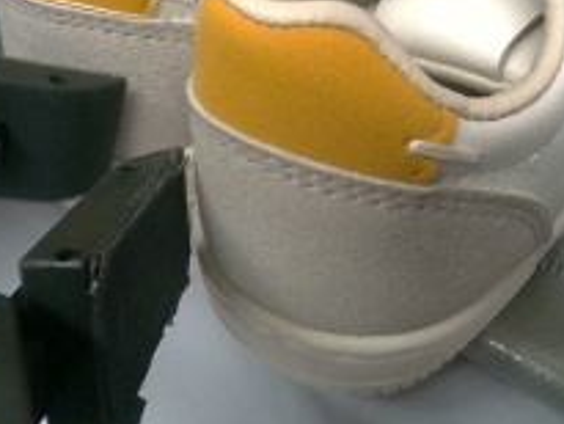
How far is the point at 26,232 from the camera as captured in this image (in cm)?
16.5

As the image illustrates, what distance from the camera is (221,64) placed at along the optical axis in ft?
0.27

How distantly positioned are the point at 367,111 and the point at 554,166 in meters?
0.03

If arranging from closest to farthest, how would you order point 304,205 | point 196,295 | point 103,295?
1. point 103,295
2. point 304,205
3. point 196,295

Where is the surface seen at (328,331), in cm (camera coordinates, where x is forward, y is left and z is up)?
(10.1, -0.8, -2.0)

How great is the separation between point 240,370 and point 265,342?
30 mm

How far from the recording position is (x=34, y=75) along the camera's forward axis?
0.09m

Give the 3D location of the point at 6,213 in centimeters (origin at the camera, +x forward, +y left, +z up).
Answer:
(16.9, 7.5, 0.0)

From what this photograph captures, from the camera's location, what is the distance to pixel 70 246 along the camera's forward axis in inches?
2.72

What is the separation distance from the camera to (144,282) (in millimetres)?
79

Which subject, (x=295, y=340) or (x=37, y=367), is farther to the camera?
(x=295, y=340)

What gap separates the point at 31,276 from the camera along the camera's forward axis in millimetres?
67

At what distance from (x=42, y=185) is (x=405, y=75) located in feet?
0.21

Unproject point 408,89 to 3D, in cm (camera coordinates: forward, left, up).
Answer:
(7.4, -1.6, 1.6)

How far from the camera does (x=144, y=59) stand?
4.07 inches

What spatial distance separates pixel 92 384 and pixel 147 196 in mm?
24

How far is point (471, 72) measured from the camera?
3.86 inches

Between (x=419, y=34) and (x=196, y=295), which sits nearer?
(x=419, y=34)

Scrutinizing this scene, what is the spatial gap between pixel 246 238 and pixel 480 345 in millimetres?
61

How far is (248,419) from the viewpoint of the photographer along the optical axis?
12.6cm

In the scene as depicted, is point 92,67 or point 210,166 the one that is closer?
point 210,166

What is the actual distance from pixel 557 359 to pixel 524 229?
0.05 m

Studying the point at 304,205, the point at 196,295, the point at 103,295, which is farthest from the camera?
the point at 196,295
